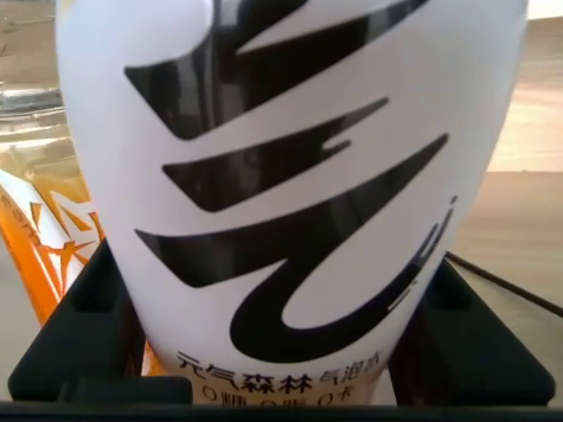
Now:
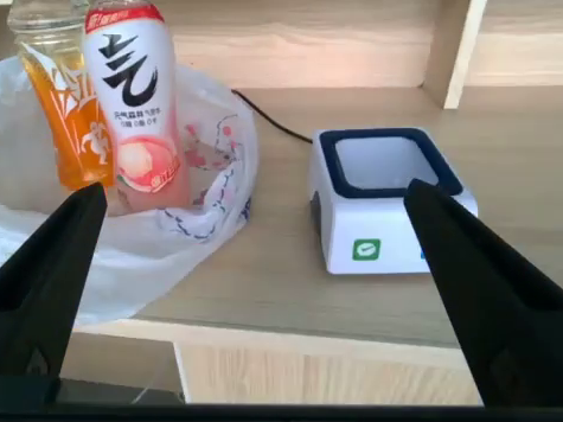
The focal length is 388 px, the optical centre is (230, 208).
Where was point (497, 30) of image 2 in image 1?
out of view
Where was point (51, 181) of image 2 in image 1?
hidden
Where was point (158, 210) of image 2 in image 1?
out of view
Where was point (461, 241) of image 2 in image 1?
on the gripper
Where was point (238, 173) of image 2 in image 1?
out of view
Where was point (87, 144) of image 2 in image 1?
hidden
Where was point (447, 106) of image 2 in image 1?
out of view
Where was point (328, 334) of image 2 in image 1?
out of view
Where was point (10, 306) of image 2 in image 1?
on the gripper
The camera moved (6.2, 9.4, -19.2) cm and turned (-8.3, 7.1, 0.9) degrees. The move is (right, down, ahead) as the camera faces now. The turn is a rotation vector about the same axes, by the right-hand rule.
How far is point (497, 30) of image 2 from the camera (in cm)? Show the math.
Match in image 1: out of view, so can't triangulate
Depth ≈ 54.0 cm
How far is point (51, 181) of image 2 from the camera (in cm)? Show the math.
Match in image 1: hidden, so can't triangulate
Depth ≈ 38.4 cm
